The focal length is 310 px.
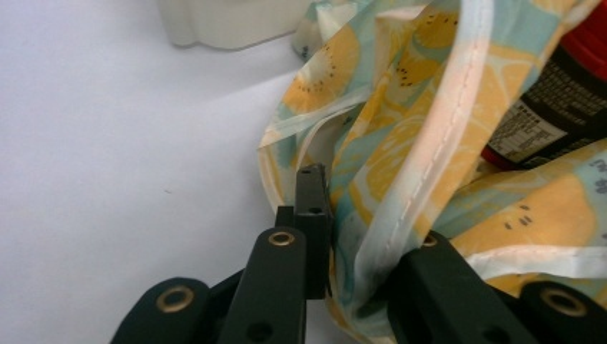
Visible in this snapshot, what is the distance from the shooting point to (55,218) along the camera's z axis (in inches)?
4.50

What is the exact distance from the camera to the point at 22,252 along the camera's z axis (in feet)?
0.36

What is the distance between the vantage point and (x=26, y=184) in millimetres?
118

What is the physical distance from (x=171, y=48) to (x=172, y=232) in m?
0.09

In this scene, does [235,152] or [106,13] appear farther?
[106,13]

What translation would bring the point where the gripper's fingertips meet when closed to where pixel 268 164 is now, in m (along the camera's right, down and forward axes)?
(-0.023, -0.010, 0.000)

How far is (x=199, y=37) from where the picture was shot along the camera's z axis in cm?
15.0

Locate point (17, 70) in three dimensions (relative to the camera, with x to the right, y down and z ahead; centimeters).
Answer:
(-12.7, -4.5, 13.7)

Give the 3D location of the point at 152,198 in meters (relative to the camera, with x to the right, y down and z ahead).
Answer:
(-0.060, 0.010, 0.122)

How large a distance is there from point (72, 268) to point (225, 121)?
0.264ft

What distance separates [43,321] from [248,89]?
11.7 cm

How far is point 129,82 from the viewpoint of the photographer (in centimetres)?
14.3

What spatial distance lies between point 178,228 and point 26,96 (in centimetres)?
9.0

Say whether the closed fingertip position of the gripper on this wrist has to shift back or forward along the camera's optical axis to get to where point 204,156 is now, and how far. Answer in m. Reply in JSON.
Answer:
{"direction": "forward", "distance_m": 0.020}

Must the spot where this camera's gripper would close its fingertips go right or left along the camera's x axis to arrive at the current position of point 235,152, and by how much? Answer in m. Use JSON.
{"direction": "left", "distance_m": 0.039}

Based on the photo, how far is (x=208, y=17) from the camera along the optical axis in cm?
13.7

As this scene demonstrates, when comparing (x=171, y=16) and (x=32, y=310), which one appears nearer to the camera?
(x=32, y=310)

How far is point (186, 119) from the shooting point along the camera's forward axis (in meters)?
0.14

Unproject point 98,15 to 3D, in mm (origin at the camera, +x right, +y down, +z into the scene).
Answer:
(-104, -80, 156)

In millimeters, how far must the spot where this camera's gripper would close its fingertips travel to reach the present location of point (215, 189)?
48

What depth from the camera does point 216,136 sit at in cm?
13.8

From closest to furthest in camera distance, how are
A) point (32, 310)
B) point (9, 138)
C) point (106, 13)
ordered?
1. point (32, 310)
2. point (9, 138)
3. point (106, 13)

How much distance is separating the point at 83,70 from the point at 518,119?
0.18 metres

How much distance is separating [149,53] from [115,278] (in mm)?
104

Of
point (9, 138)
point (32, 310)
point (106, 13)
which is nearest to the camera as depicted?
point (32, 310)

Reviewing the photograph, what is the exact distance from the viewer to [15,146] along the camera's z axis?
0.12 metres

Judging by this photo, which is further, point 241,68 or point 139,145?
point 241,68
